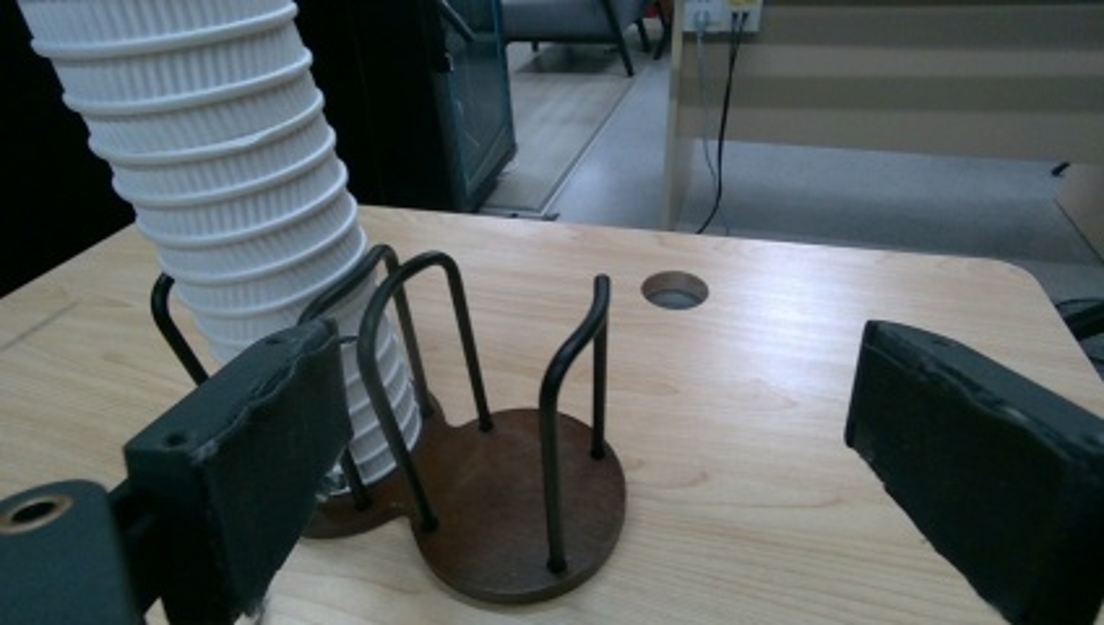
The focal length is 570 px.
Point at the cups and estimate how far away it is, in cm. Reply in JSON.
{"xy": [222, 170], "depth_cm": 18.5}
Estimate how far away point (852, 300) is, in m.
0.400
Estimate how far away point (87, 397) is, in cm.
37.3
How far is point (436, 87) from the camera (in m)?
1.486
